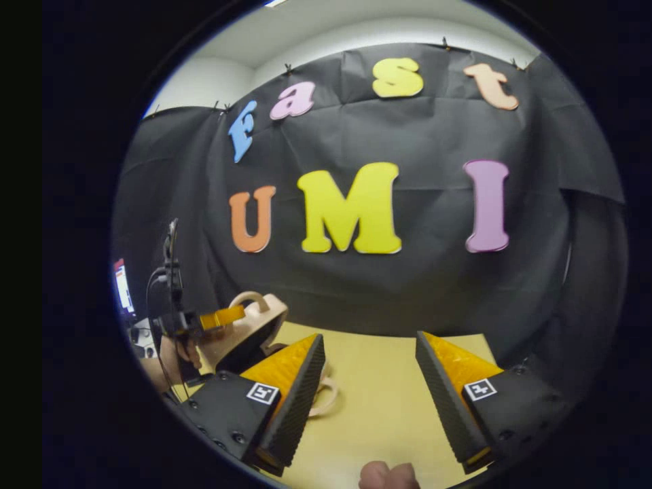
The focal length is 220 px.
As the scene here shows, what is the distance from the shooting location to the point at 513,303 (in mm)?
578

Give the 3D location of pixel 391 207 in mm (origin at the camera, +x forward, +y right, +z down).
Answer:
(714, 214, -144)

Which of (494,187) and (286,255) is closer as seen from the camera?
(494,187)

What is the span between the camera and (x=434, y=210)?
25.68 inches

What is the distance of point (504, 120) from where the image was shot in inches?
18.86

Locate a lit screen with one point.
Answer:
[121,285]

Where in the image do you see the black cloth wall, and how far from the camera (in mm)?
(409,285), 735 mm

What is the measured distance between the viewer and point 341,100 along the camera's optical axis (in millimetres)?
717

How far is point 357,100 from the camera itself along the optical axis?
69.1 cm

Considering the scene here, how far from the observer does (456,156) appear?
0.590 m

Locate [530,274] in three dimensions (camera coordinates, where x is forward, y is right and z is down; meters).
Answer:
(0.537, 0.711, 0.098)

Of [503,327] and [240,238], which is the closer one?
[503,327]

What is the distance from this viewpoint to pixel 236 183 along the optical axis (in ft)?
3.330

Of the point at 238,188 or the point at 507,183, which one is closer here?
the point at 507,183

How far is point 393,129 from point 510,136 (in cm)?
42.4

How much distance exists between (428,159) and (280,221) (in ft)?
2.063

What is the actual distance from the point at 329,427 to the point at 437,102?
118.7 centimetres

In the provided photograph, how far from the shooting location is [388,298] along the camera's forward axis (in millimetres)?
781

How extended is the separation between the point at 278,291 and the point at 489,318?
35.96 inches
